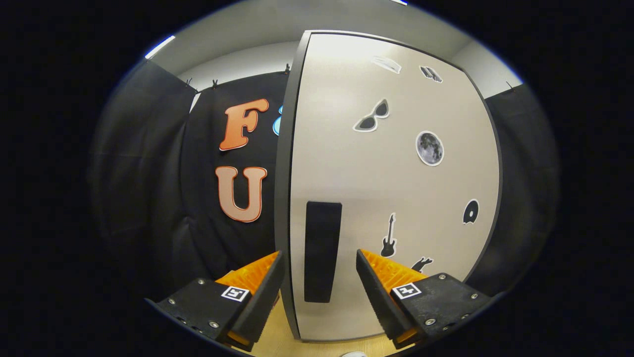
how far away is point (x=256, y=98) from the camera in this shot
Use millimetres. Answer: Roughly 713 millimeters from the viewpoint.
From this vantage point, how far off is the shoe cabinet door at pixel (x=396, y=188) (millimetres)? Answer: 158 millimeters from the camera.
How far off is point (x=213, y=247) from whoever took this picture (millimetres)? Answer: It's roughly 737 millimeters from the lens.
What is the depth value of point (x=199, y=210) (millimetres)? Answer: About 735 millimeters.
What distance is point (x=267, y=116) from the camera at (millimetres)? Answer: Roughly 709 millimeters.
